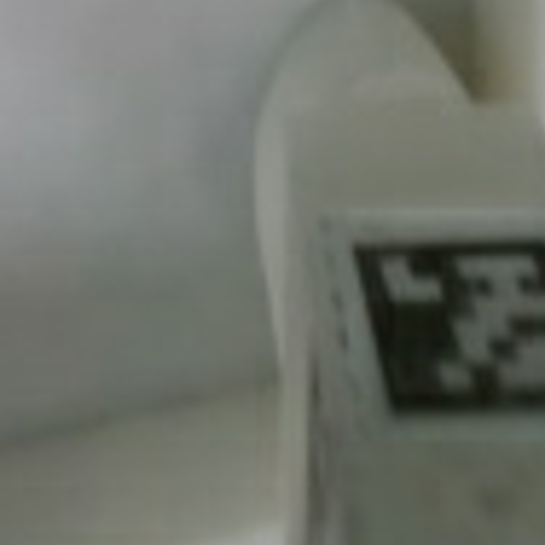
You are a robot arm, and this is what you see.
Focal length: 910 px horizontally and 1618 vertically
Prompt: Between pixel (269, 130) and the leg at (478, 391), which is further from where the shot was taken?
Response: pixel (269, 130)

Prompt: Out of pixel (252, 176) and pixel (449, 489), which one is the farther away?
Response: Pixel (252, 176) is the farther one.

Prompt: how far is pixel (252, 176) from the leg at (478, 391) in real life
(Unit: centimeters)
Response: It comes to 6.7 cm.

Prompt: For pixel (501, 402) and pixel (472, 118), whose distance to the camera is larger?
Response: Pixel (472, 118), I'd say.

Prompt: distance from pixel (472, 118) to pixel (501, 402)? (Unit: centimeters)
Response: Around 3.8 cm.

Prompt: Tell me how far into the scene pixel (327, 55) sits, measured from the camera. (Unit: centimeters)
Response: Roughly 13.2 cm.

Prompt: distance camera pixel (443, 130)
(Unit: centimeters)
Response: Estimated at 11.0 cm.

